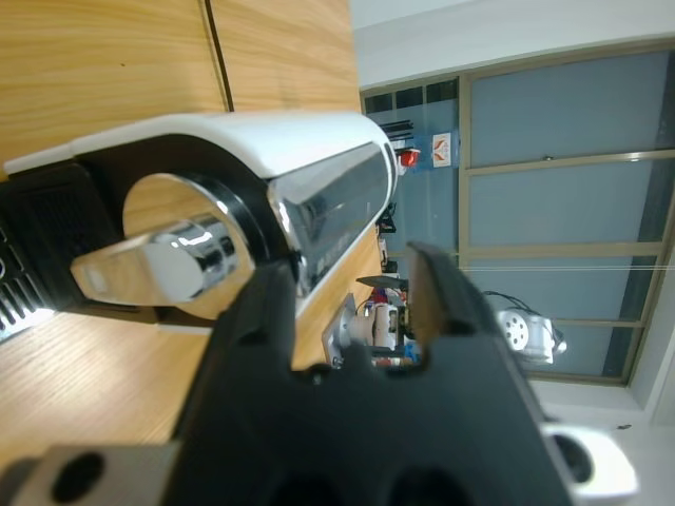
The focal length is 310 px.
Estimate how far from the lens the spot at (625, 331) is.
246.6 cm.
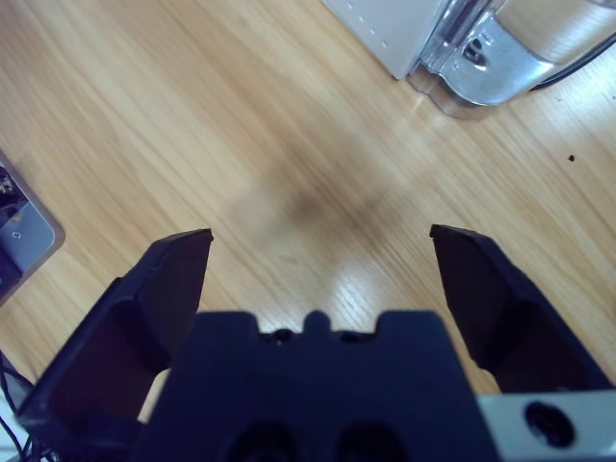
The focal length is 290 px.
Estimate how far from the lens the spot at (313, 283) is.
22.0 cm.
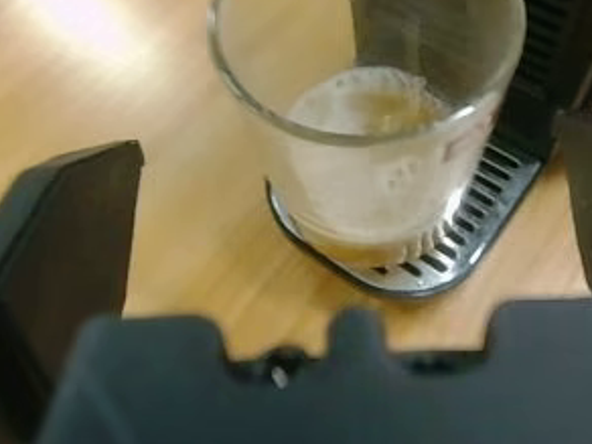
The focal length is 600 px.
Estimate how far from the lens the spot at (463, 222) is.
19.7 cm.
